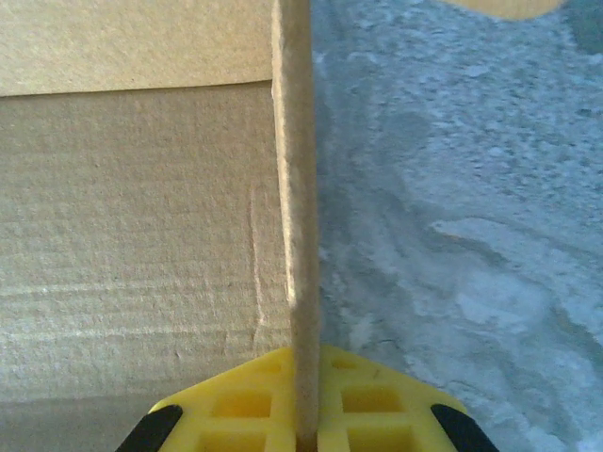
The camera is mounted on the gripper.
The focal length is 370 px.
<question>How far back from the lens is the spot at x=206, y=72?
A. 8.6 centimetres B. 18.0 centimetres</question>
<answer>A. 8.6 centimetres</answer>
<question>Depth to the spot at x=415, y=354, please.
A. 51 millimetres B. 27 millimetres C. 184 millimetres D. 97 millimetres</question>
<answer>D. 97 millimetres</answer>
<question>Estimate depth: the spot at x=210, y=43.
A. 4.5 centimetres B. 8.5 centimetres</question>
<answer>B. 8.5 centimetres</answer>
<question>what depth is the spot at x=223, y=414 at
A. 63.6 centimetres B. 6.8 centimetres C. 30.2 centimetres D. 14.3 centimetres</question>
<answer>B. 6.8 centimetres</answer>
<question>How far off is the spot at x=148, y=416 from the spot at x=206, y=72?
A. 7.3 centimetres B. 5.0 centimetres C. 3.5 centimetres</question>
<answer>A. 7.3 centimetres</answer>
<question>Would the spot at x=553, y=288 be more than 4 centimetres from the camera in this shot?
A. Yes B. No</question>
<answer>A. Yes</answer>
